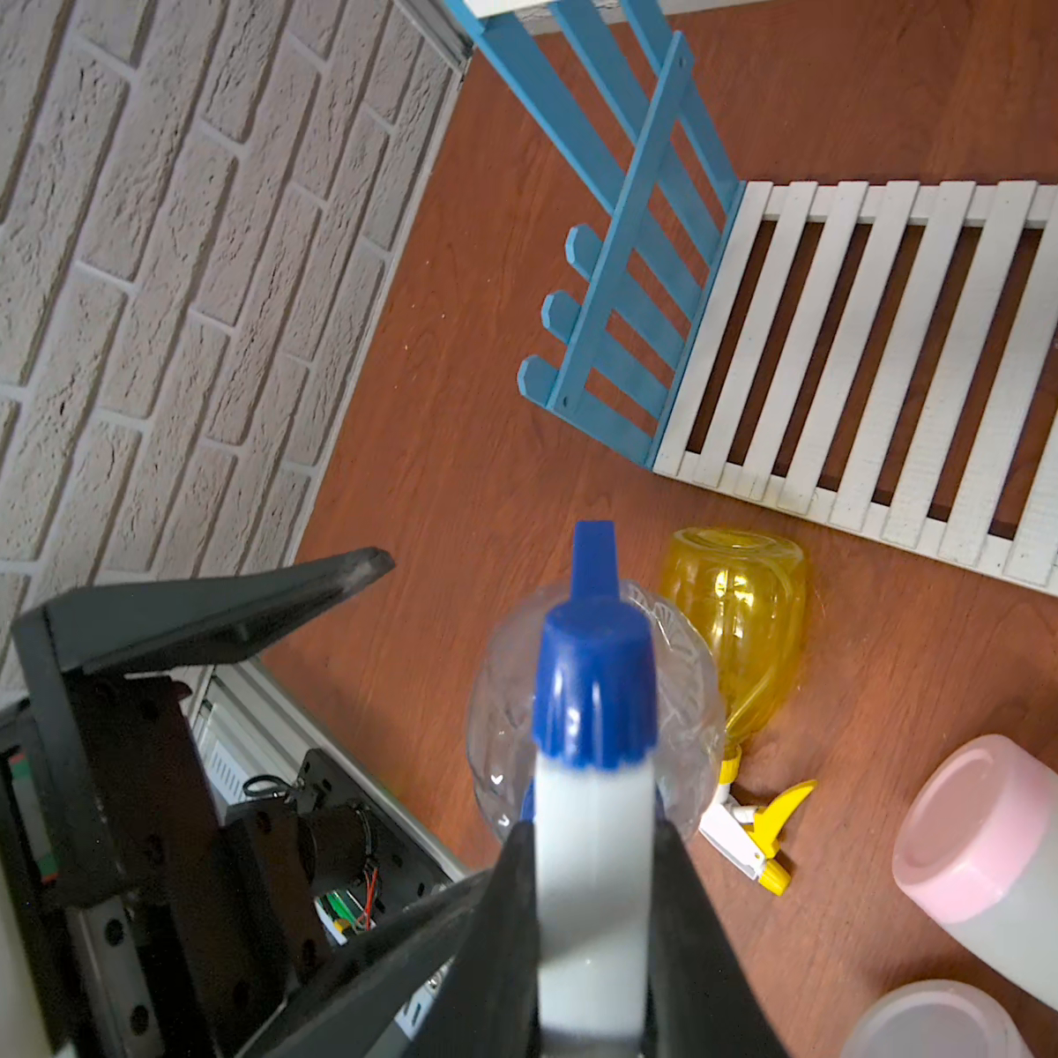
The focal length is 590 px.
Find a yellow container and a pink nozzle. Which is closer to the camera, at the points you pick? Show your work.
Yellow container: pixel (736, 578), depth ≈ 33.1 cm
Pink nozzle: pixel (977, 821), depth ≈ 25.6 cm
Compare the depths: 25.6 < 33.1
Closer to the camera: pink nozzle
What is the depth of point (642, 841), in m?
0.070
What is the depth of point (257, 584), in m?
0.185
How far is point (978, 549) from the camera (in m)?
0.328
